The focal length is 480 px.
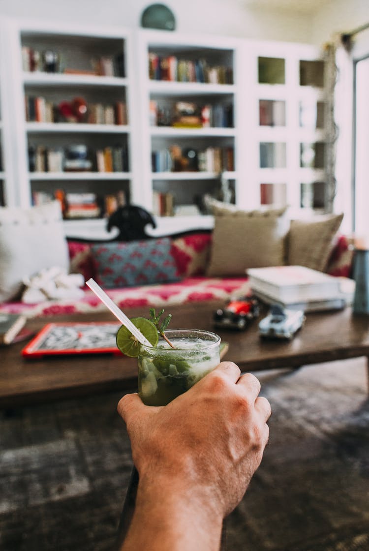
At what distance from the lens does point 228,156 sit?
4.50 meters

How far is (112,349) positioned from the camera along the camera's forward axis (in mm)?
1320

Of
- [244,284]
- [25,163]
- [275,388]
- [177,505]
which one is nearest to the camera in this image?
[177,505]

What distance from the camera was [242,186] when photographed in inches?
178

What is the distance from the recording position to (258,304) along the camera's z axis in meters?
1.93

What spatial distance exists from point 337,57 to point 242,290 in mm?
2931

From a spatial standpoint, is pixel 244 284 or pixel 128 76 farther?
pixel 128 76

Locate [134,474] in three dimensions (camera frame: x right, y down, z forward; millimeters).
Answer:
(-46, 183, 446)

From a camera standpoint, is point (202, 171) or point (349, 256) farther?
point (202, 171)

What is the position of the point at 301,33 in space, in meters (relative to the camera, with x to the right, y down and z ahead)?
(1.17, -2.43, 4.85)

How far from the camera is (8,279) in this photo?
2570mm

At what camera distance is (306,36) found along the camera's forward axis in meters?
4.88

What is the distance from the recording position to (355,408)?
80.7 inches

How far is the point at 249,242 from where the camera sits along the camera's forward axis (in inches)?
118

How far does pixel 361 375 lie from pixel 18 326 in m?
1.72

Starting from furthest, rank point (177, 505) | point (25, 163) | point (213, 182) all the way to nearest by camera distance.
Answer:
point (213, 182) → point (25, 163) → point (177, 505)

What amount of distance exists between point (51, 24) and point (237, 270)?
8.11 feet

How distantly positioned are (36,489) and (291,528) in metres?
0.79

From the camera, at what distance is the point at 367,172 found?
15.2 ft

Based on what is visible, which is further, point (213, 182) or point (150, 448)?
point (213, 182)

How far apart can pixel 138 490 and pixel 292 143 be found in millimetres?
4586

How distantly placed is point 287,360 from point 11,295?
178 cm

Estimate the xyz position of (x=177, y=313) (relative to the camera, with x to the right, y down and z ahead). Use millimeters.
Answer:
(-27, 142, 1805)
